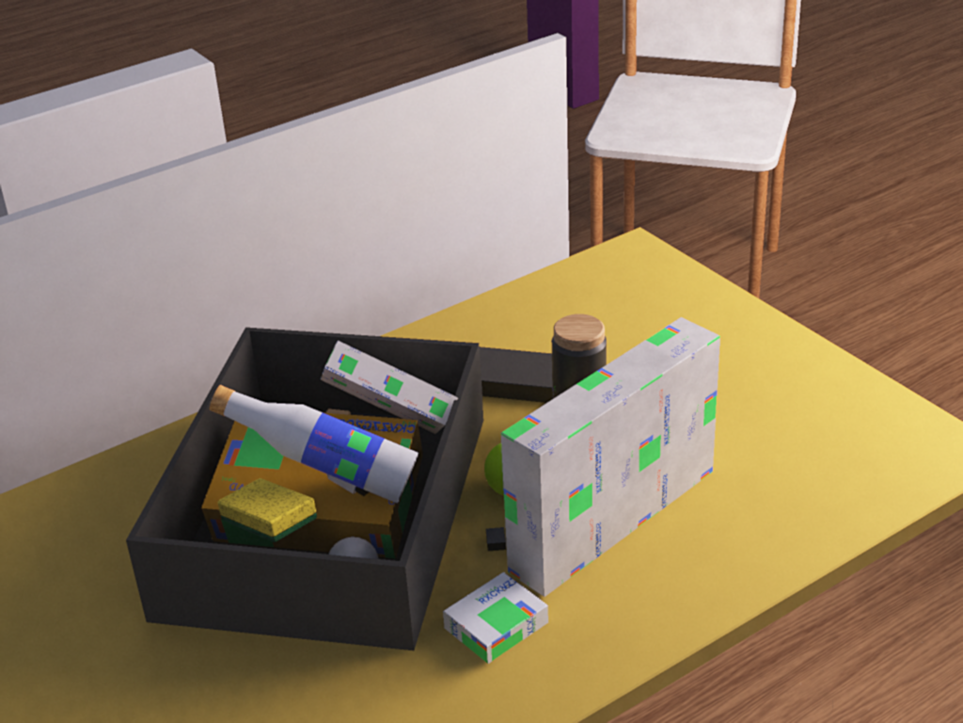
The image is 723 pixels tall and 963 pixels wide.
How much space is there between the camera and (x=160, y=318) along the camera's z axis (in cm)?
205.5

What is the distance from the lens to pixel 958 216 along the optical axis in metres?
3.933

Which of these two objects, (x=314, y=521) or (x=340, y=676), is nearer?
(x=340, y=676)

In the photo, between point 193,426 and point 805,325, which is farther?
point 805,325

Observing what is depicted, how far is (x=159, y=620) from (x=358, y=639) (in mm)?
224

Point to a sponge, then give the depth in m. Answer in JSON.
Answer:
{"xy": [267, 509], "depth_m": 1.581}

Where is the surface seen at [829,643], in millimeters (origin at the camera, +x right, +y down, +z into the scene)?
(639, 517, 2704)

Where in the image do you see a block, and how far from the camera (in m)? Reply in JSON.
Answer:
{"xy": [496, 538], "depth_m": 1.672}

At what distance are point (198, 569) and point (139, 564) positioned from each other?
0.217ft

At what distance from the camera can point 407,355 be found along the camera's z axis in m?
1.825

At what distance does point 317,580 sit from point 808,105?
11.055ft

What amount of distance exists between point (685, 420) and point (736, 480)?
13.2cm

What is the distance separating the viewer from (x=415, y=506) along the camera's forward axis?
173.9 centimetres

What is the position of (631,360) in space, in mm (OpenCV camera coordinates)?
(165, -2, 1623)

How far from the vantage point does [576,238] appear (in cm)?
393.2

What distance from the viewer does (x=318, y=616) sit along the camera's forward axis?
1.550m

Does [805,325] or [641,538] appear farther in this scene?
[805,325]

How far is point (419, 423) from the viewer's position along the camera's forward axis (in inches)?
69.44

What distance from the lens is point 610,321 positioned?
2.043 m
